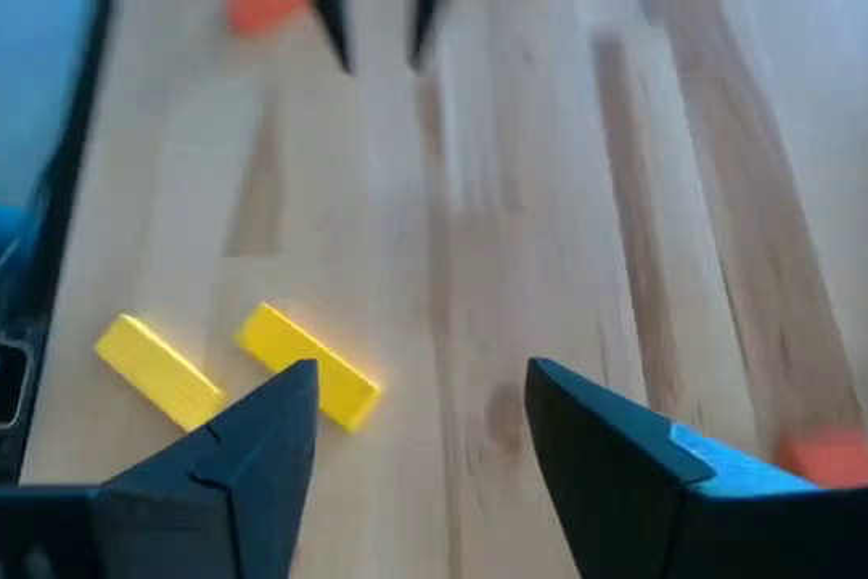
Is the yellow block @ <140, 356> positioned less than 10 centimetres from the arm's fingertips? Return a boolean.
Answer:
False
